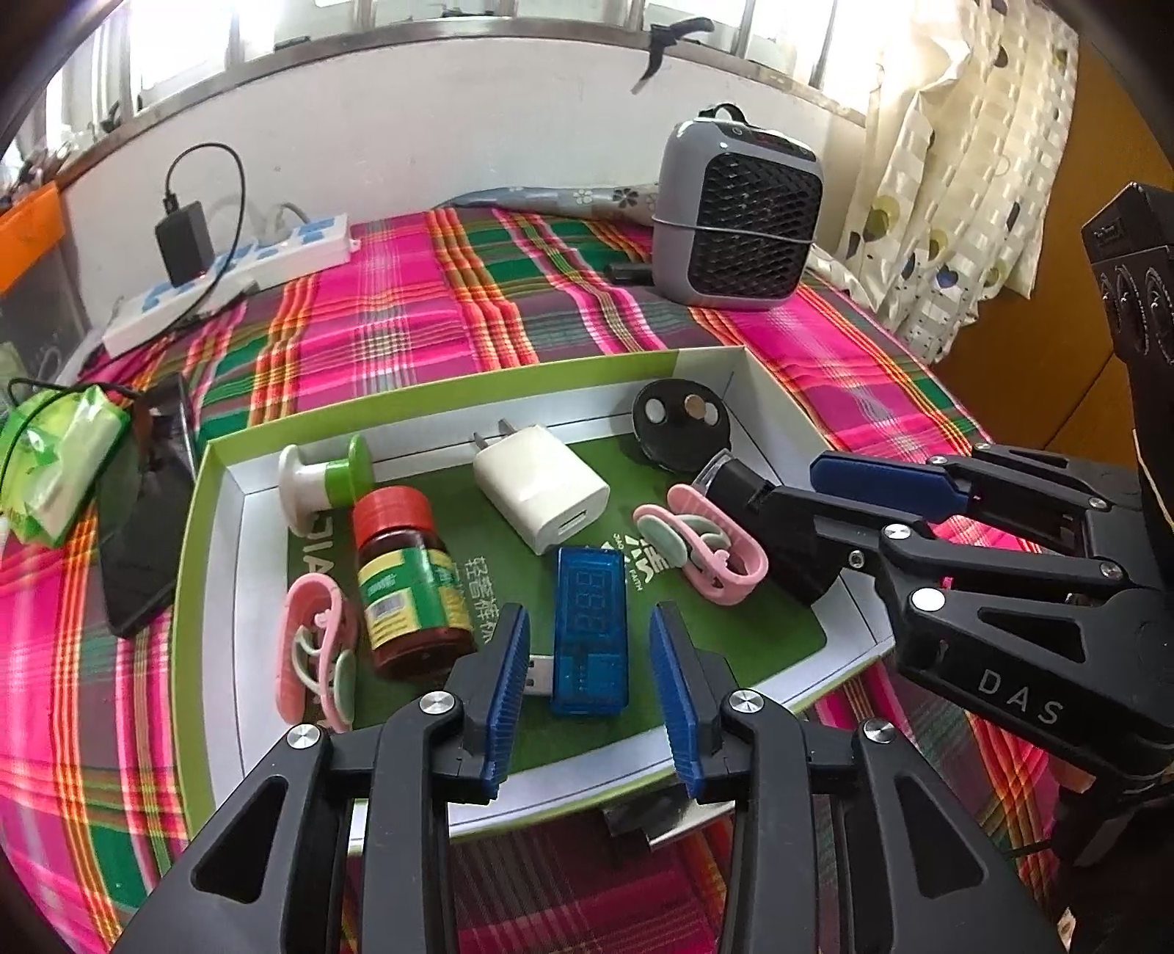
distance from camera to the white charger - 15.2 centimeters
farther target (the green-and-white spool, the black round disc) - The black round disc
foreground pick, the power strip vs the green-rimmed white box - The green-rimmed white box
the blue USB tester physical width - 2.2 centimeters
